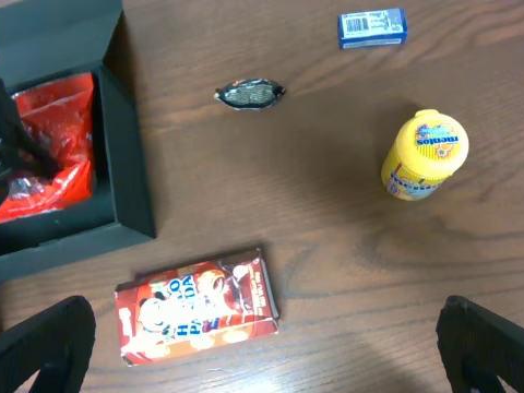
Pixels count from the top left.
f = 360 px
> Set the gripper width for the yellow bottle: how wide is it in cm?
5.2 cm.
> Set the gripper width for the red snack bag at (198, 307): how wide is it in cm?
7.4 cm.
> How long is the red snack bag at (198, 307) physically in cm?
14.2 cm.
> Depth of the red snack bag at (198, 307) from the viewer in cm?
31.6 cm.
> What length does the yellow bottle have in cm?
9.4 cm.
